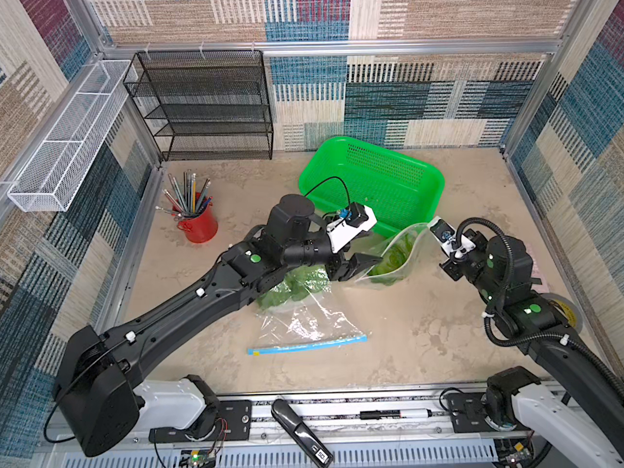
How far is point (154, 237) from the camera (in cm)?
104.2
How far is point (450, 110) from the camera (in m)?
1.155
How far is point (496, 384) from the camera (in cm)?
67.7
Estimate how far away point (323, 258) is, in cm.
62.5
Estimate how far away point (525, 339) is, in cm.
56.3
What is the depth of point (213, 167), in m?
1.196
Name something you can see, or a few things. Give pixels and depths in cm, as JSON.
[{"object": "black wire mesh shelf", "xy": [196, 105], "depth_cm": 111.4}]
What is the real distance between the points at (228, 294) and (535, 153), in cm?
103.0
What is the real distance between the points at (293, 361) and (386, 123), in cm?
75.4
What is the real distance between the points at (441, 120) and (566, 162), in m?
0.368
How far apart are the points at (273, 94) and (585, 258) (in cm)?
94.1
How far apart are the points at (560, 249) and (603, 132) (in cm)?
34.3
